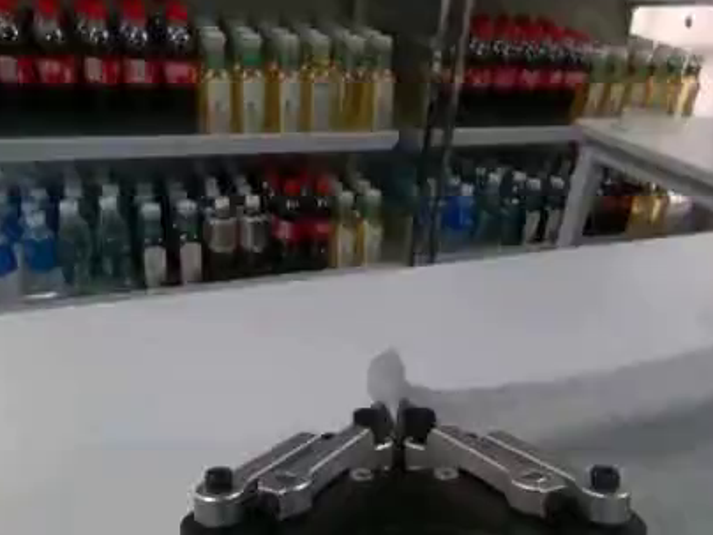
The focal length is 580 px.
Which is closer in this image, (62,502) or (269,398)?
(62,502)

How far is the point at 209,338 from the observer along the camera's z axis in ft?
1.454

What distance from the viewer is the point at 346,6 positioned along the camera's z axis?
59.53 inches

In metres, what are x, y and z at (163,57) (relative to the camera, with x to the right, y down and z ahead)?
(-0.362, -0.393, 1.092)

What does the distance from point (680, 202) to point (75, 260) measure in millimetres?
1741

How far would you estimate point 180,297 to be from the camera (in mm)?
491

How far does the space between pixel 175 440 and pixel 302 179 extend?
3.394 ft

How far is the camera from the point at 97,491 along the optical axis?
31.0 cm

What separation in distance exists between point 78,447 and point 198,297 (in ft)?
0.586

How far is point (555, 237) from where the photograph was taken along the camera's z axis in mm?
1645

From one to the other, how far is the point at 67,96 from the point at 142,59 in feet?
0.491

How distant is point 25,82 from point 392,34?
2.419 ft

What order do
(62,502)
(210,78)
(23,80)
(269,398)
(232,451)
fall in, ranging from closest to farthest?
(62,502), (232,451), (269,398), (23,80), (210,78)

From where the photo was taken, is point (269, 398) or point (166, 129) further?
point (166, 129)

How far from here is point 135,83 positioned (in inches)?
42.52

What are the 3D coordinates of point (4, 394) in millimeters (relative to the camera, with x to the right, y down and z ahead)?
(-225, 81, 370)

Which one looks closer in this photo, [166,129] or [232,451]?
[232,451]

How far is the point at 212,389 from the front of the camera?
392 millimetres

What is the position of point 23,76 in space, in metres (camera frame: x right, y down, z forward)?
(-0.577, -0.330, 1.008)

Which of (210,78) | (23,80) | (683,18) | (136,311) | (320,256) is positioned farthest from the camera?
(683,18)

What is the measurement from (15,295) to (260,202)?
0.521 metres

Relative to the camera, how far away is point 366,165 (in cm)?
149.0

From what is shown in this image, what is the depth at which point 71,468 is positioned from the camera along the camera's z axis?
1.054 feet
